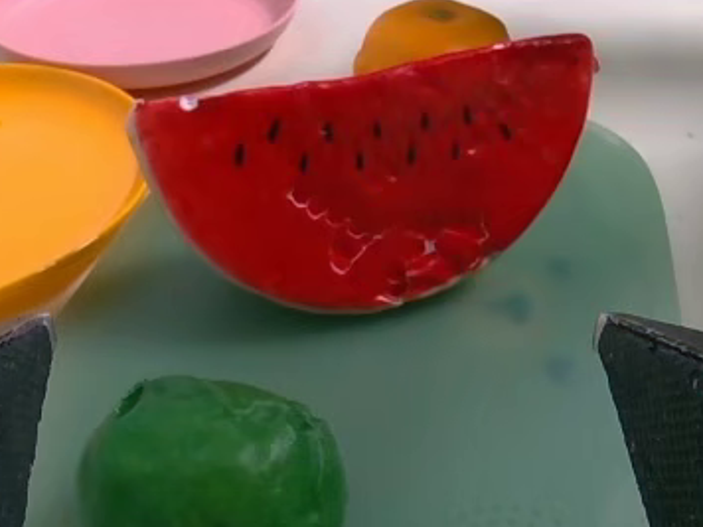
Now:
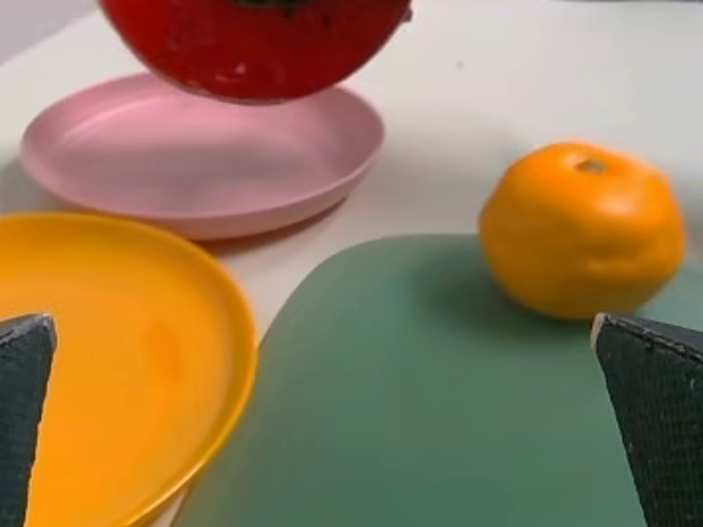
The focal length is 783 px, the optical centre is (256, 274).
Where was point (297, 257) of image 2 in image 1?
hidden
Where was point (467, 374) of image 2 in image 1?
hidden
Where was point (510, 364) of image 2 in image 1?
hidden
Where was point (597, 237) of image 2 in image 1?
hidden
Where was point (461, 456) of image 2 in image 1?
hidden
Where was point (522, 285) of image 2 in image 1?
hidden
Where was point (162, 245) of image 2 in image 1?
[93, 85]
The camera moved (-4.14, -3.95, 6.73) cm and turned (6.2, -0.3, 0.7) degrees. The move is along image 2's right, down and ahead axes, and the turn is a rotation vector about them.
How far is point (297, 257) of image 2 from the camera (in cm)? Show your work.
Match in image 1: hidden, so can't triangulate
Estimated depth ≈ 35.1 cm
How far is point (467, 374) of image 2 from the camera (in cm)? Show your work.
Match in image 1: hidden, so can't triangulate
Estimated depth ≈ 27.8 cm
